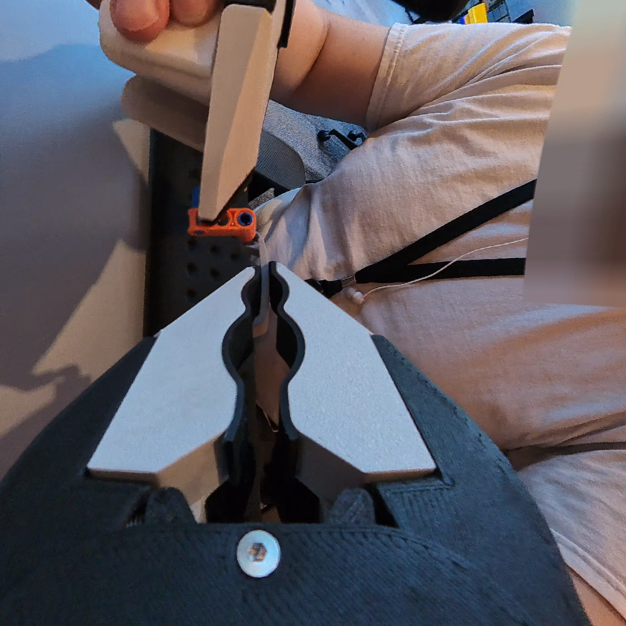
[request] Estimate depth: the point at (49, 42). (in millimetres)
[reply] 232 mm
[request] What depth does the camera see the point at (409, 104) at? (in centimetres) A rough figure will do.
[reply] 39 cm
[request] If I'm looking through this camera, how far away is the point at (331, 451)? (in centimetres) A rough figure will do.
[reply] 7 cm
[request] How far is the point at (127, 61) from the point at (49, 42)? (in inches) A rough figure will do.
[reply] 8 in
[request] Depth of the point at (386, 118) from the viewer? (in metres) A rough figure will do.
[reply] 0.41 m
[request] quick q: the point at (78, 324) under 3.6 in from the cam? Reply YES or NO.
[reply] NO
